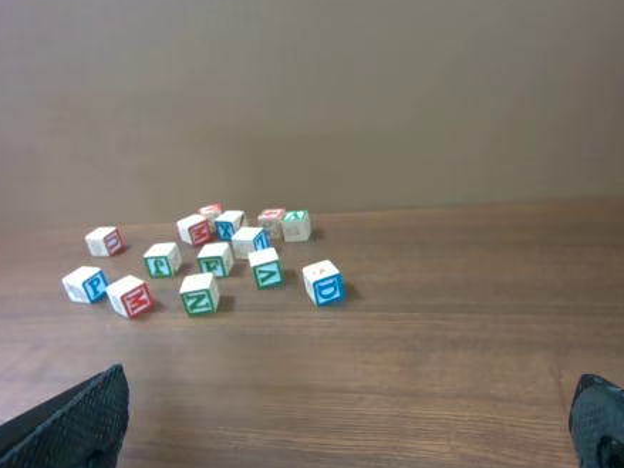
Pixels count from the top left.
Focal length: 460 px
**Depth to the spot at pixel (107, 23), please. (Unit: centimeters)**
61.4 cm.

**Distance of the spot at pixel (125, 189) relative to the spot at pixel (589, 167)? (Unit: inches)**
26.1 in.

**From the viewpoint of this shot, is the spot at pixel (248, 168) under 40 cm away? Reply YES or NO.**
NO.

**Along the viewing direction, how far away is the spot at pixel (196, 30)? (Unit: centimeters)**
59.2 cm.

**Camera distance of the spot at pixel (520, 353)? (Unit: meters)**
0.349 m.

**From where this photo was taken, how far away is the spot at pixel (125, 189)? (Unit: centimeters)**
73.5 cm.

